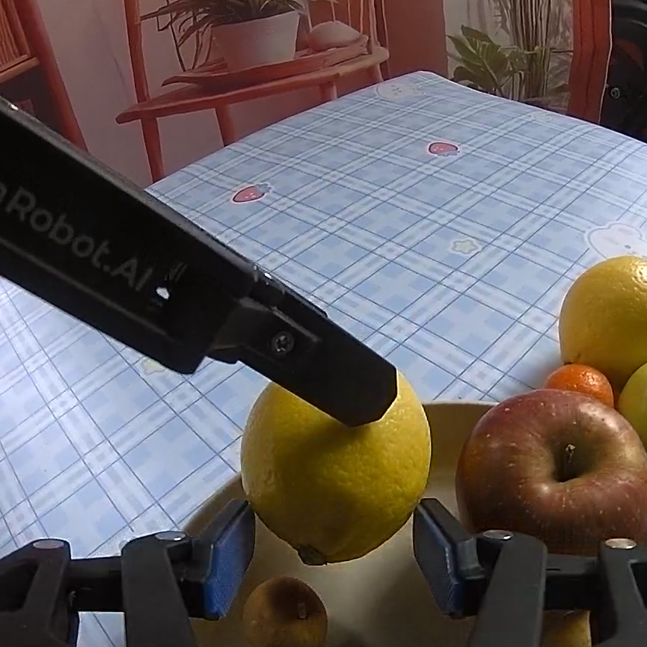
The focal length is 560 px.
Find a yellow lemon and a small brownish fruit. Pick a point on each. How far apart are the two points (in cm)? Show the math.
Yellow lemon: pixel (332, 487), depth ≈ 12.4 cm
Small brownish fruit: pixel (282, 612), depth ≈ 13.8 cm
Gap in the image plane ≈ 4.0 cm
Depth gap = 13.8 − 12.4 = 1.4 cm
Distance = √(gap in the image plane² + depth gap²) = √(4.0² + 1.4²) = 4.2 cm
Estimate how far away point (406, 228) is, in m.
0.347
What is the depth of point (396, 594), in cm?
18.0
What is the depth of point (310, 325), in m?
0.116
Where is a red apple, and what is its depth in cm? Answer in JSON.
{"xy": [552, 467], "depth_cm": 14.7}
